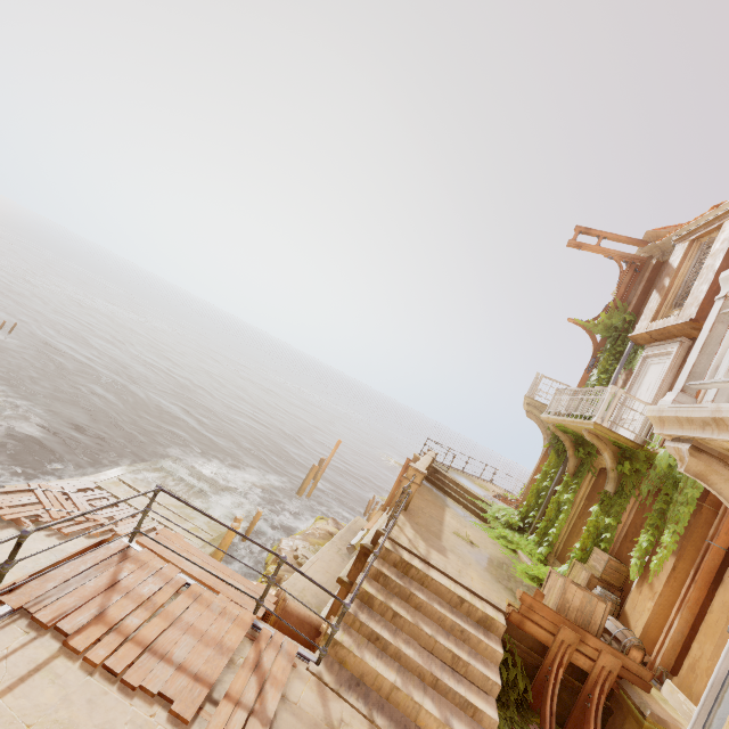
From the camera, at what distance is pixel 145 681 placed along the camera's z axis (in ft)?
12.6

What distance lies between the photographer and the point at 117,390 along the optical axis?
108 feet

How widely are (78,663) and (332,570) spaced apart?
11938mm

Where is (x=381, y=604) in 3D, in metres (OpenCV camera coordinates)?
(0.28, 4.13, 6.28)

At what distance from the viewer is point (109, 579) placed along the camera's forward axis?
4.80 meters

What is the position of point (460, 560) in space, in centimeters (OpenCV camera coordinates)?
(225, 460, 853)

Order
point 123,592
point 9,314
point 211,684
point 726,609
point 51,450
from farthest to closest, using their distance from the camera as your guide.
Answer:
point 9,314
point 51,450
point 726,609
point 123,592
point 211,684

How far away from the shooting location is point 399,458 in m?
75.7

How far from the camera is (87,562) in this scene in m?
4.88

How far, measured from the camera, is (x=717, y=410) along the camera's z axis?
2.01m

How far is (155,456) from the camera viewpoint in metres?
24.6

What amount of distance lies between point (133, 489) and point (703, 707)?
69.0ft

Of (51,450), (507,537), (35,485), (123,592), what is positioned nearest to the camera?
(123,592)

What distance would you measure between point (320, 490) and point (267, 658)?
30.6 metres

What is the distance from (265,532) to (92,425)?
1378cm

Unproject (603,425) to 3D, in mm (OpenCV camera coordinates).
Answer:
(6383, 1630, 9750)

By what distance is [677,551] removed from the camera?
7.57m

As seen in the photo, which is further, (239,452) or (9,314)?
(9,314)

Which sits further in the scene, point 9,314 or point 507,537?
point 9,314

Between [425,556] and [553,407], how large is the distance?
7.88m

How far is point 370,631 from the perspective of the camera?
5.81 metres

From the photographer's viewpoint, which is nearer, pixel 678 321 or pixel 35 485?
pixel 678 321

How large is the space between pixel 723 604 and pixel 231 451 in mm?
31890
